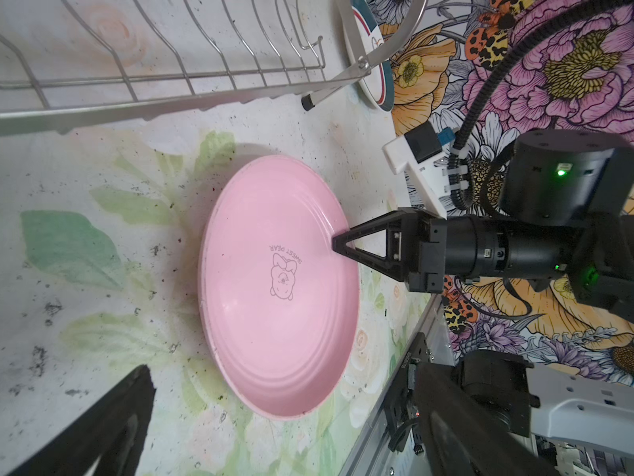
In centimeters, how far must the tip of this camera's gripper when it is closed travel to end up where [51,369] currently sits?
11.4

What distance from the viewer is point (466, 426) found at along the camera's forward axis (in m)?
0.080

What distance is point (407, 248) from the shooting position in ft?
0.901

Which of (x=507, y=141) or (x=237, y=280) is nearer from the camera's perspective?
(x=237, y=280)

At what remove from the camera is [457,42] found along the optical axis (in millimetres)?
604

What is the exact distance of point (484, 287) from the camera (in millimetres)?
681

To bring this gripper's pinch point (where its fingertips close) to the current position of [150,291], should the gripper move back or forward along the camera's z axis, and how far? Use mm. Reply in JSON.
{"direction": "forward", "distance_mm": 56}

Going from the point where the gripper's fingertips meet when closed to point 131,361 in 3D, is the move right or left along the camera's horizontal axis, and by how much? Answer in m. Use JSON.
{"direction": "left", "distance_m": 0.093}

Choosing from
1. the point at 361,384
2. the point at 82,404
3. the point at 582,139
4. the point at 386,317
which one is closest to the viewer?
the point at 82,404

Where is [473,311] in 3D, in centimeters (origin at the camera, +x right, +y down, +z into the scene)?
(37.3, 16.6, 70.3)

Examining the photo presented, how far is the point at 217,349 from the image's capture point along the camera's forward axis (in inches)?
7.00

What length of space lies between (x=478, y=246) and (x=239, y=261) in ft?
0.713

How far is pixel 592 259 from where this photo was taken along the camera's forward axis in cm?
24.2

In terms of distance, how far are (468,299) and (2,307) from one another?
2.588 feet

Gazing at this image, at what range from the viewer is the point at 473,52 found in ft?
1.947

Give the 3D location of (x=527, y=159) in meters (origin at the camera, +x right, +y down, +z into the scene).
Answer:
(0.162, -0.058, 0.228)

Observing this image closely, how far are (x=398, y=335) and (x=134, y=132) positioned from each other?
0.447 m

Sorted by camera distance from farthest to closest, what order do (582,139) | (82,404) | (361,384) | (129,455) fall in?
(361,384) > (582,139) > (82,404) > (129,455)

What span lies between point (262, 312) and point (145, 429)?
0.137m

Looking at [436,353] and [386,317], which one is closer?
[386,317]

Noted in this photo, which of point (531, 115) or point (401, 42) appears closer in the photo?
point (401, 42)

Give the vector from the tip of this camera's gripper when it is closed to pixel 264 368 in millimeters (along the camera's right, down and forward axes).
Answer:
(-32, 51, 119)

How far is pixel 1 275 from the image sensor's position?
10.2 centimetres

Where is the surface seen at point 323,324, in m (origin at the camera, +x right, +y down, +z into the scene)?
(0.005, 0.085, 0.287)

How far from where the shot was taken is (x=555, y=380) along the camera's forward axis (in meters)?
0.358

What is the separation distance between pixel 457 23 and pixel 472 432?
75.2cm

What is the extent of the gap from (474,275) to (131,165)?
302 millimetres
